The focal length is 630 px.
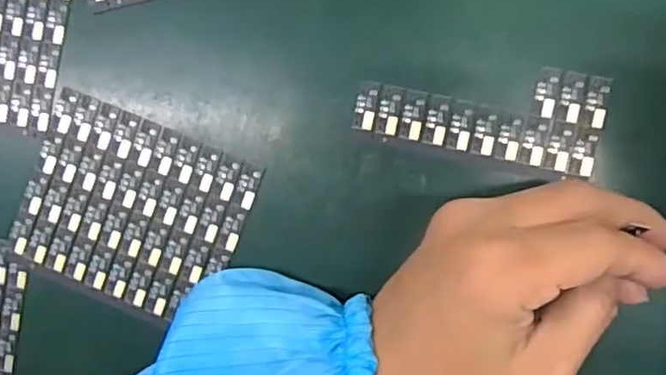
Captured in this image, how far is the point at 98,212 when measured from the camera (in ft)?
0.952

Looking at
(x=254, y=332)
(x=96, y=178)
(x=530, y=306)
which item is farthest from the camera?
(x=96, y=178)

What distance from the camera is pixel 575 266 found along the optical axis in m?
0.201

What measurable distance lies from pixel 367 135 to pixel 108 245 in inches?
5.05

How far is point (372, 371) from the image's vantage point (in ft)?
0.731

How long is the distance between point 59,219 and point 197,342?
0.103 meters

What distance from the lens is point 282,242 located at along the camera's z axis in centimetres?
28.1

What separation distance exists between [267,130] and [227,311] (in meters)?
0.082

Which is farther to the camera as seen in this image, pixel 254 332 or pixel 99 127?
pixel 99 127

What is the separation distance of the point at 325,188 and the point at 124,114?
0.321ft

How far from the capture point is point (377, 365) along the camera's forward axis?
22.4 centimetres

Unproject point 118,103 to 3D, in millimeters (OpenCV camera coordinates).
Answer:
(-97, -38, 287)

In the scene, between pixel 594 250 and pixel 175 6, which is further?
pixel 175 6

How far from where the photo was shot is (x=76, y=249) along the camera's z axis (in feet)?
0.960

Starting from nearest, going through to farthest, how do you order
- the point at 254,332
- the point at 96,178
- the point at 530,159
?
the point at 254,332, the point at 530,159, the point at 96,178

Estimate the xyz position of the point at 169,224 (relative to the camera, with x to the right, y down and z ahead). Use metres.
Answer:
(-0.074, 0.017, 0.286)

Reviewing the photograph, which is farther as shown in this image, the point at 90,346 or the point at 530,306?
the point at 90,346

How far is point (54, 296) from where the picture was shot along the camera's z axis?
0.296 meters

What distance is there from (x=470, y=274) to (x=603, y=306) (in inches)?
2.29

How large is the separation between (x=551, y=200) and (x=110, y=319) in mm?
199

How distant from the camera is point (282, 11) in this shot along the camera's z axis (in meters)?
0.275

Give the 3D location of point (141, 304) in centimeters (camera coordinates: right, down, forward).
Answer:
(-8.7, 5.3, 28.8)

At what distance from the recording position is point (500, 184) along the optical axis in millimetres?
266
